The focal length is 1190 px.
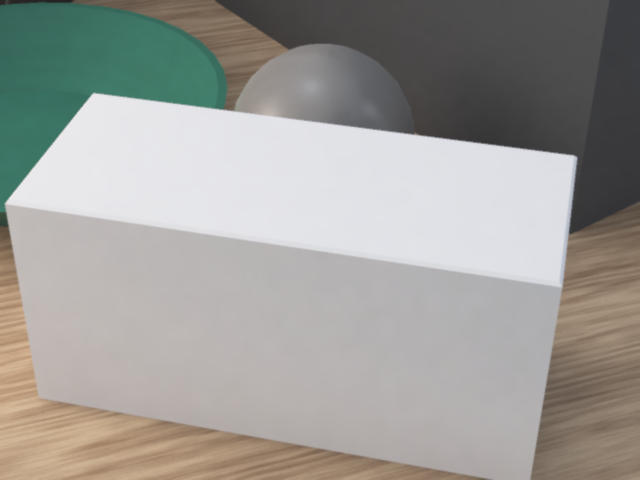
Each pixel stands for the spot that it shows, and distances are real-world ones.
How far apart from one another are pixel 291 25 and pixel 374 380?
8.76 inches

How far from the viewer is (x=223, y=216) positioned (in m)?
0.272

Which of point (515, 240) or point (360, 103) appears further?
point (360, 103)

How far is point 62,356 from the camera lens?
301mm

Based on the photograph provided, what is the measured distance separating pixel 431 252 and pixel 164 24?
0.212m

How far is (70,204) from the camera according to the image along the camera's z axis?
0.902 ft

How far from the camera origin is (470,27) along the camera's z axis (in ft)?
1.250

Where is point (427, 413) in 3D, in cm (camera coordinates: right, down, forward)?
(2.6, 4.1, 28.3)

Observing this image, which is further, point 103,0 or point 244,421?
point 103,0

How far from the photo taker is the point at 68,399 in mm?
310

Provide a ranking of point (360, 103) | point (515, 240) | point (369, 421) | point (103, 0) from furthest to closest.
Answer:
point (103, 0) > point (360, 103) > point (369, 421) > point (515, 240)

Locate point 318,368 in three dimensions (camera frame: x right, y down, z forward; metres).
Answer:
(0.000, 0.031, 0.283)

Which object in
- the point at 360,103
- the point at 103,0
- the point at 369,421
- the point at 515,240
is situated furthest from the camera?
the point at 103,0

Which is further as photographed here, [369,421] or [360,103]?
[360,103]

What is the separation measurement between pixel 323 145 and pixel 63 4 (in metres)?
0.194

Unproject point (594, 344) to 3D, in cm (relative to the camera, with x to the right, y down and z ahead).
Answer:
(7.7, 2.9, 33.3)

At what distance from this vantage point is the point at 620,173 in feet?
1.234

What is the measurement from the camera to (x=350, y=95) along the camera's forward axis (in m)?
0.342

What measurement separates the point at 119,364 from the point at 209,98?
0.422 ft

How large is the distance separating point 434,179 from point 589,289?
3.59 inches

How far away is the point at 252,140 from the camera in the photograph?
0.299 m

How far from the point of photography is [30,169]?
0.396 meters

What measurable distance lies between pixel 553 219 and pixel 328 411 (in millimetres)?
72
